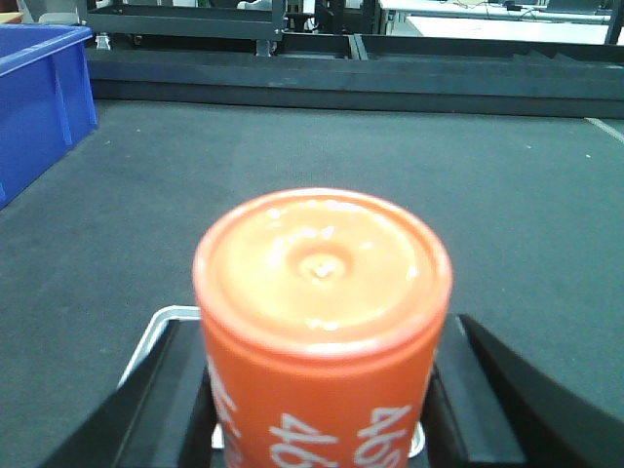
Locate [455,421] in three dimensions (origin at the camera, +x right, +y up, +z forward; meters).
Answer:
(0.024, -0.033, 0.079)

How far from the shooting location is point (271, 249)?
0.087 metres

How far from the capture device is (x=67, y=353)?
0.417 m

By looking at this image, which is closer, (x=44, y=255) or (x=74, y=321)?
(x=74, y=321)

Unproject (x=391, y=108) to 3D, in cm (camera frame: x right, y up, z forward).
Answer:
(16.7, 22.6, 100.4)

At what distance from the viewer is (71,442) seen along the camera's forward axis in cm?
7.0

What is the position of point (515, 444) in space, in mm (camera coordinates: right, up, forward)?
(32, -35, 75)

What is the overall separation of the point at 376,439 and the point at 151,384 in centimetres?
4.0

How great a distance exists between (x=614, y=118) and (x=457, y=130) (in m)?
0.364

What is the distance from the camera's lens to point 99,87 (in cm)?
100.6

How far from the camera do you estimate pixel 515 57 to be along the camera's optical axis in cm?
169.7

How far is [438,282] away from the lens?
82 millimetres

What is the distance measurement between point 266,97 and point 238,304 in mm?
966

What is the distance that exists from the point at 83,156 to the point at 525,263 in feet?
2.156

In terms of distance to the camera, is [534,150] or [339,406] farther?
[534,150]

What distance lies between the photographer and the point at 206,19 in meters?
1.602

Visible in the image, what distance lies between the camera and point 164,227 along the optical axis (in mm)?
595

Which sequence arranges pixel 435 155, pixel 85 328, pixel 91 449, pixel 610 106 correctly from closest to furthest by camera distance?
pixel 91 449 → pixel 85 328 → pixel 435 155 → pixel 610 106

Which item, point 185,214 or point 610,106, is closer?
point 185,214

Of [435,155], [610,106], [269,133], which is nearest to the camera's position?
[435,155]

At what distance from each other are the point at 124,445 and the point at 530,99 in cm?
106.7

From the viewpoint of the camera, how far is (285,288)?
80 mm

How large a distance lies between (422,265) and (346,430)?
30 mm
